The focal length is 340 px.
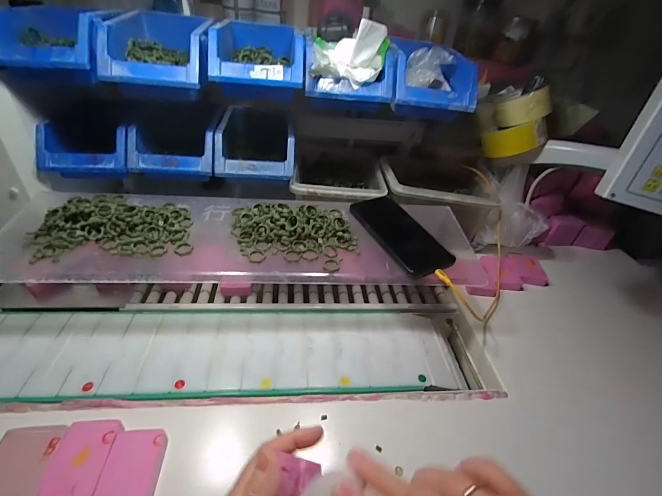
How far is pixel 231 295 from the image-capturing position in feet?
1.60

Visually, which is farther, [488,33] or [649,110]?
[488,33]

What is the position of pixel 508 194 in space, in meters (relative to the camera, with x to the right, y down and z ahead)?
(0.327, -0.098, 0.617)

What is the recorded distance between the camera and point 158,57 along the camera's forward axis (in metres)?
0.50

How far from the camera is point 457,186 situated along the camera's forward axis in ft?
2.18

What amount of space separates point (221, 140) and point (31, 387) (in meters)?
0.38

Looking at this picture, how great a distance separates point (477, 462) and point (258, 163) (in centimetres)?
46.5

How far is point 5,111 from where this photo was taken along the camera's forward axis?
0.45 meters

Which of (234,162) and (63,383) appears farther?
(234,162)

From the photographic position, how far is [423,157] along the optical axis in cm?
69.1

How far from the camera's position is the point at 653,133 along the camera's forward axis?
0.39 meters

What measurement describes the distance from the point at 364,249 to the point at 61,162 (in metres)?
0.46

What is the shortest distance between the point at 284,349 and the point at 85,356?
0.760 feet

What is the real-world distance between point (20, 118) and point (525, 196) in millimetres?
802

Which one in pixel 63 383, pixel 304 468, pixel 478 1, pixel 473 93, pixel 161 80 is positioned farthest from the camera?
pixel 478 1

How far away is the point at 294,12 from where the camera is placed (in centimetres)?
74.6

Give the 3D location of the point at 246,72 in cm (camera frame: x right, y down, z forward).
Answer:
(-11.2, -23.2, 44.5)

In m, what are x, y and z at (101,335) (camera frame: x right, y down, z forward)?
(-0.285, 0.109, 0.417)

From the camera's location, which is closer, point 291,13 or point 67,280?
point 67,280

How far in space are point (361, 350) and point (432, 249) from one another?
166mm

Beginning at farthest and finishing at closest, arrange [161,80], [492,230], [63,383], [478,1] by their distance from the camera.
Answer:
1. [478,1]
2. [492,230]
3. [161,80]
4. [63,383]

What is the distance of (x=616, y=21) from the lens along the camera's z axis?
76.0cm

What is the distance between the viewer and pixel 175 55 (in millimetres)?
512
